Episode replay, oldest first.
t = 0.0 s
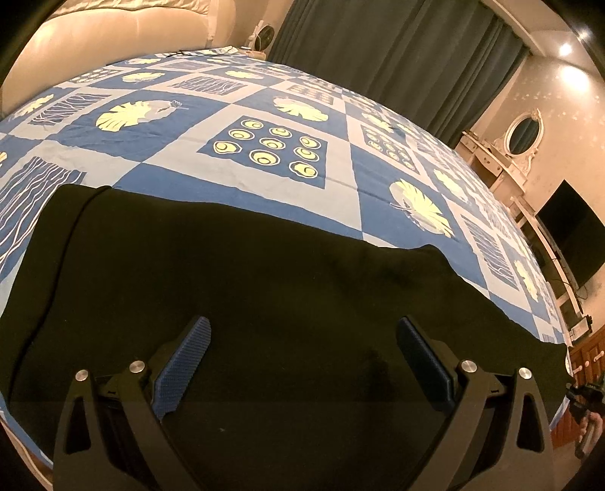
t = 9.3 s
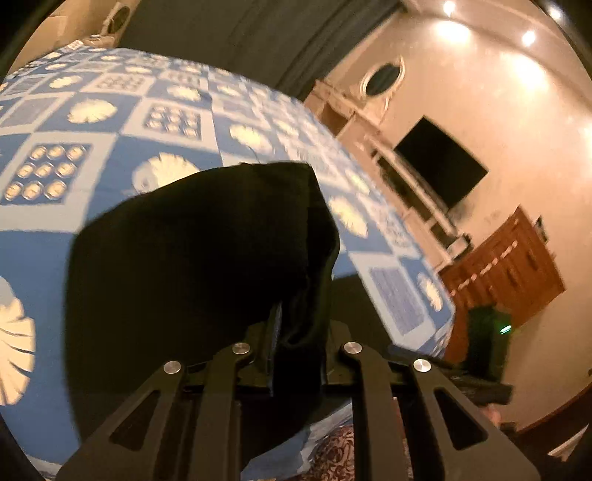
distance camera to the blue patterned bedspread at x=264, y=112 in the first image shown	347 mm
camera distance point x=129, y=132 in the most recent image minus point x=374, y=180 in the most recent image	-1640 mm
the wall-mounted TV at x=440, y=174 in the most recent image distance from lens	1511 mm
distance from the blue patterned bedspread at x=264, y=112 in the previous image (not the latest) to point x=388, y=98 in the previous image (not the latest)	2742 mm
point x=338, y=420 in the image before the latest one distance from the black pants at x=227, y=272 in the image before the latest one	97 mm
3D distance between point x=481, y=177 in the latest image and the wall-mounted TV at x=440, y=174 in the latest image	367 mm
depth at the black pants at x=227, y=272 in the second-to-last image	120 mm
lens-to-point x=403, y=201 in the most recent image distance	1766 mm
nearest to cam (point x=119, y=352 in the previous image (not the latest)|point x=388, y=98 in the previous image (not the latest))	point x=119, y=352 in the previous image (not the latest)
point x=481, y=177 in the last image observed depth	1220 mm
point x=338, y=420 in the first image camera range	91 mm
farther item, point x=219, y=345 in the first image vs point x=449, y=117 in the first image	point x=449, y=117 in the first image
